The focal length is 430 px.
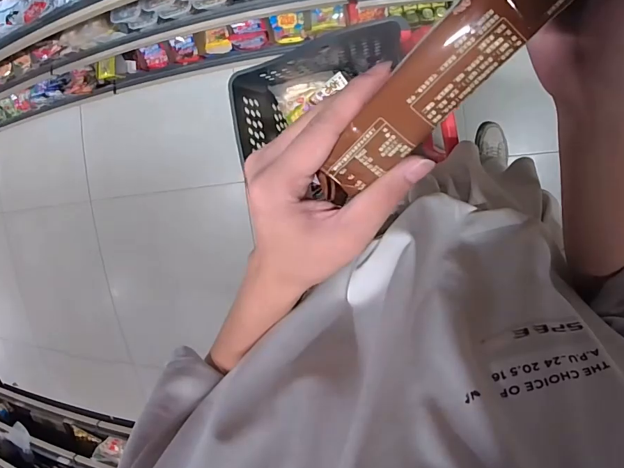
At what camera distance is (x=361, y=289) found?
33.1 centimetres

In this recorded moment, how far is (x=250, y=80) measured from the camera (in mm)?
1036

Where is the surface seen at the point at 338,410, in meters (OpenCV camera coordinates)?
(0.013, 0.106, 0.241)

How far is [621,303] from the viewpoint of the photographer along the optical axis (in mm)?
267

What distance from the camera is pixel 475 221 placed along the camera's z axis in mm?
358

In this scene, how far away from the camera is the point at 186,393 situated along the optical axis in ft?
1.12

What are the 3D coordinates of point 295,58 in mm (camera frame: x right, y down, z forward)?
(-50, -429, 994)

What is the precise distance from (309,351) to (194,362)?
0.13 metres

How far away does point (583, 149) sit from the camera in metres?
0.21

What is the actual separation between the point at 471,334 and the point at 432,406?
0.06m

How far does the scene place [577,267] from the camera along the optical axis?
303mm

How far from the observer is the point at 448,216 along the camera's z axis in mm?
354

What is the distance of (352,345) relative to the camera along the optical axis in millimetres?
292

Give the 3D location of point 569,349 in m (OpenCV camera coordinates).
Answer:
(0.148, 0.072, 0.213)
